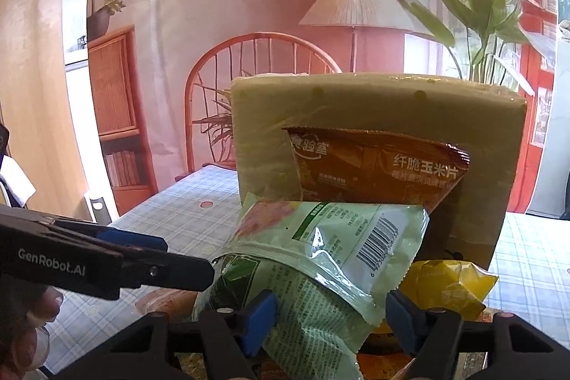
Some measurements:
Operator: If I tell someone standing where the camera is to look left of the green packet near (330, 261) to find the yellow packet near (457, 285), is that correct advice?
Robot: no
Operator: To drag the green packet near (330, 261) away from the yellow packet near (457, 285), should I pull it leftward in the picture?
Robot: yes
